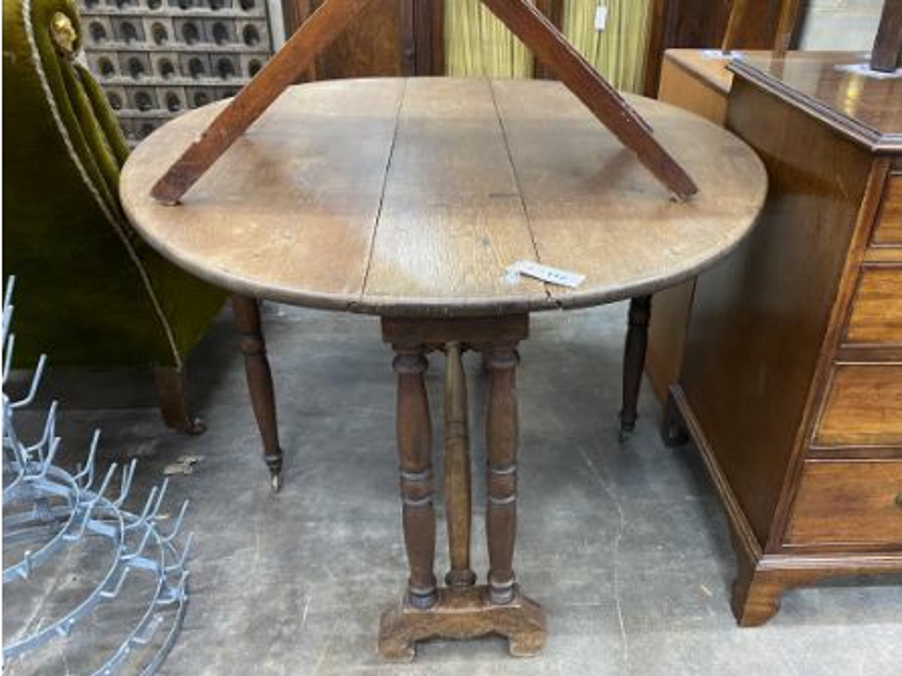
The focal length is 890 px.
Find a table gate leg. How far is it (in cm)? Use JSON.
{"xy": [419, 521], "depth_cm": 154.1}
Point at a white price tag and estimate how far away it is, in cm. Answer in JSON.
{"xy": [543, 274], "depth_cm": 121.0}
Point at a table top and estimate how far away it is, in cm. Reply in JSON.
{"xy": [443, 201], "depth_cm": 143.4}
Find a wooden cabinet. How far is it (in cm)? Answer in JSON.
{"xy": [840, 328], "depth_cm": 143.0}
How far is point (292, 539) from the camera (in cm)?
197.9
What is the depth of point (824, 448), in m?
1.550
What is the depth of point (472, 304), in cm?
116.3
